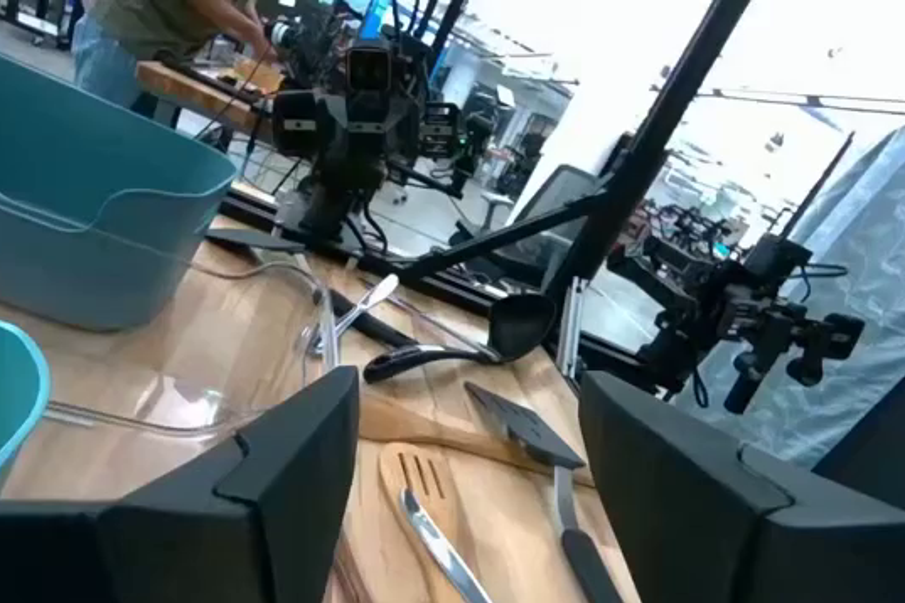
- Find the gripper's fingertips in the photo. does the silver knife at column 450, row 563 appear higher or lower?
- lower
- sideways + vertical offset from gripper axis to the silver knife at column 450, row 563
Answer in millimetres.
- 5 millimeters right and 190 millimeters down
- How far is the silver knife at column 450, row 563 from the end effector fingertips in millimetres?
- around 241 millimeters
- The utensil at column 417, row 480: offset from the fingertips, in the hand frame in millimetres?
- 15 millimeters left, 183 millimeters down and 213 millimeters forward
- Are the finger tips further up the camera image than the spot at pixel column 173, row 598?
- yes
